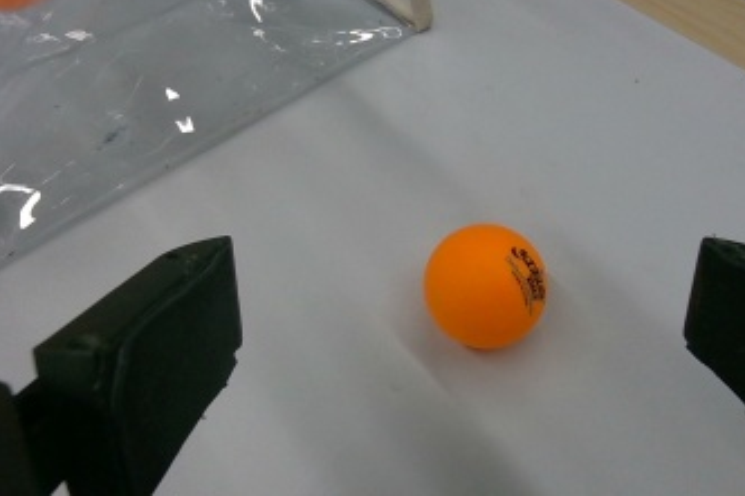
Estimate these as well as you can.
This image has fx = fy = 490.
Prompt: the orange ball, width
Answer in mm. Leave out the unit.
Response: 37

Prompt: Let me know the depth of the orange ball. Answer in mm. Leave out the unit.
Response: 142

